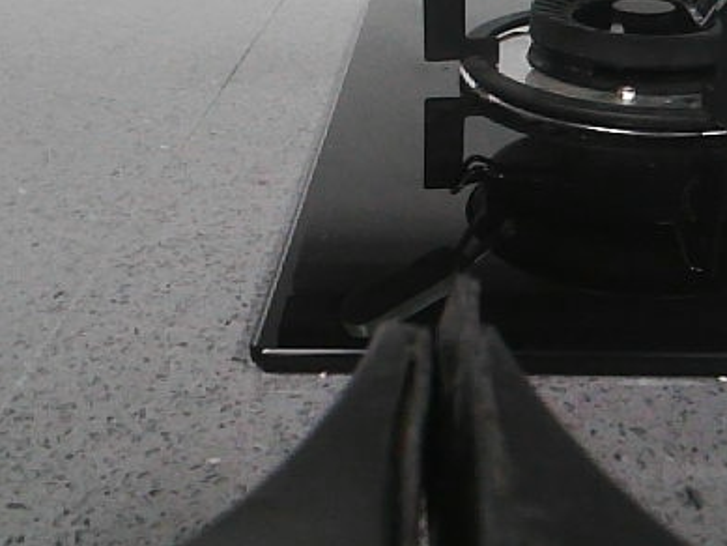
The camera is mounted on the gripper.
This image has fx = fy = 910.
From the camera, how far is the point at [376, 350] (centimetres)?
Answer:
11.5 centimetres
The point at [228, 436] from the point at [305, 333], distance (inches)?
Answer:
1.7 inches
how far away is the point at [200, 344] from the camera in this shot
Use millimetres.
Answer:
268 millimetres
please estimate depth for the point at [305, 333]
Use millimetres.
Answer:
267 millimetres
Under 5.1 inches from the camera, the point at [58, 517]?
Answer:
no
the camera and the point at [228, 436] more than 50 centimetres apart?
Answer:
no
